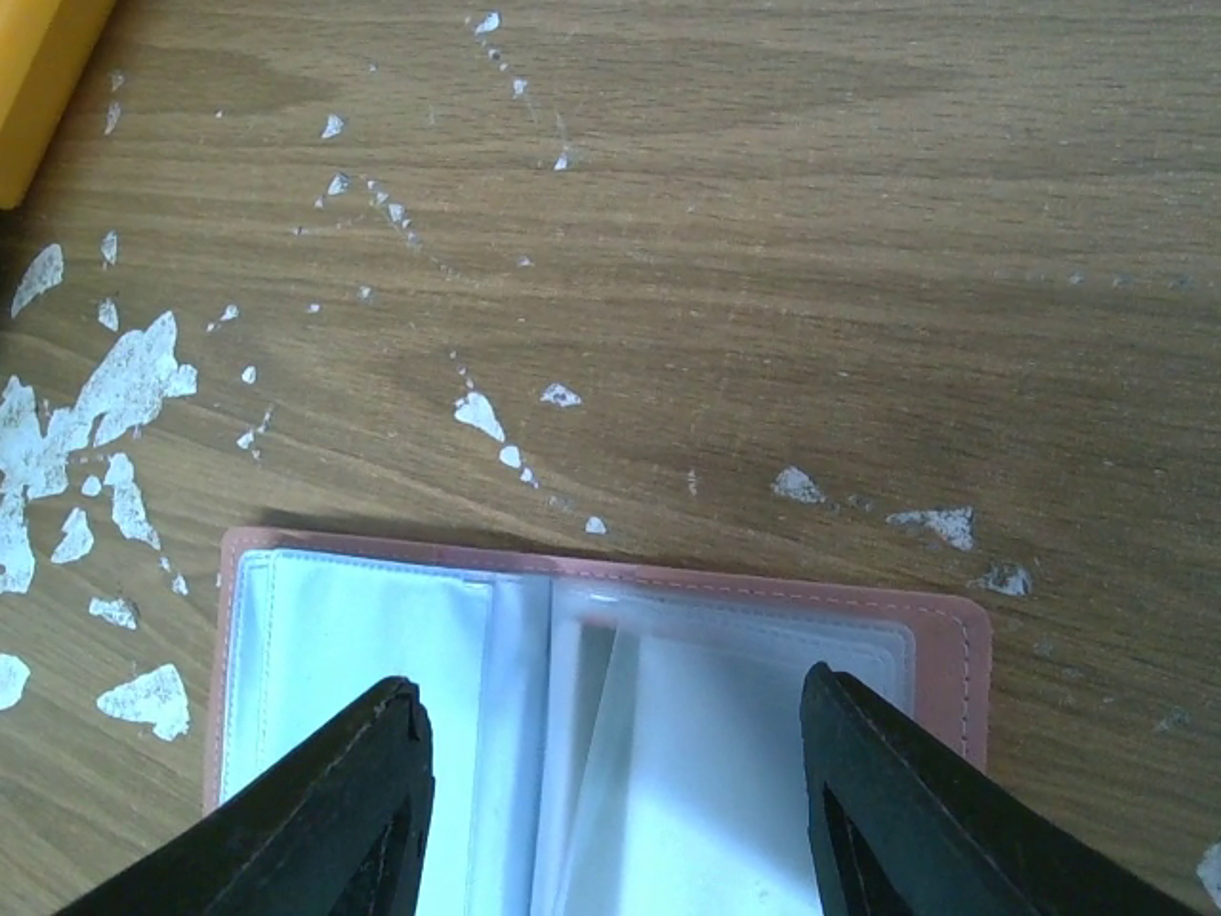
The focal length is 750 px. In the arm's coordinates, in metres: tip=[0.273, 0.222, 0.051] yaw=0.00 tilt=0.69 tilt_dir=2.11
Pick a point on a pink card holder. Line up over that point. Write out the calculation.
Pink card holder: at (764, 611)
Spot straight below the gripper: (686, 681)
Error right in the image ~ 0.013 m
Error up in the image ~ 0.011 m
Image right, in the arm's axes = (cos(yaw), sin(yaw)) = (cos(0.00), sin(0.00)) = (1.000, 0.000)
Image up, in the arm's axes = (-sin(yaw), cos(yaw)) = (0.000, 1.000)
Move = error right * image right + error up * image up = 0.013 * (1.000, 0.000) + 0.011 * (0.000, 1.000) = (0.013, 0.011) m
New position = tip + move = (0.273, 0.222) + (0.013, 0.011) = (0.286, 0.233) m
Distance to move = sqrt(0.013**2 + 0.011**2) = 0.017 m
Lined up already (within 0.02 m)? 0.017 < 0.02, so yes
